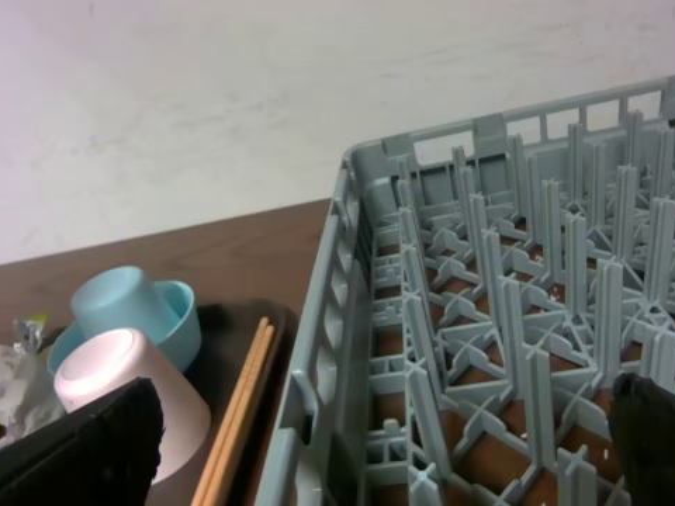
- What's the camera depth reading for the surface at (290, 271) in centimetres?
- I'd say 49.5 cm.
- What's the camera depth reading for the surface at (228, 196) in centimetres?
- I'd say 64.4 cm.
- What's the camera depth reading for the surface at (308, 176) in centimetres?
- I'd say 61.4 cm.
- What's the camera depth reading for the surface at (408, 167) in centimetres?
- I'd say 46.8 cm.
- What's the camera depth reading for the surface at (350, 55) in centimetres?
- I'd say 53.0 cm.
